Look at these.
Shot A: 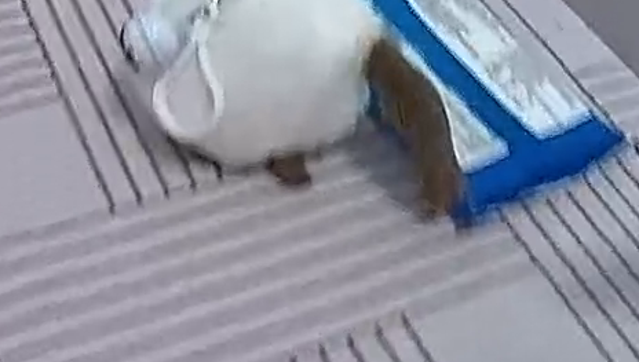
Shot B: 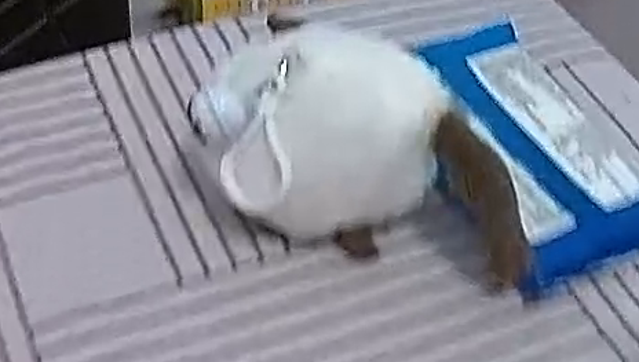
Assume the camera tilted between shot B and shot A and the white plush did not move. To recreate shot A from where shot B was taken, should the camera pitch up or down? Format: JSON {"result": "down"}
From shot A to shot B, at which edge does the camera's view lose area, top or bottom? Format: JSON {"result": "bottom"}
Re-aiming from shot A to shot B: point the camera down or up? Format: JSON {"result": "up"}
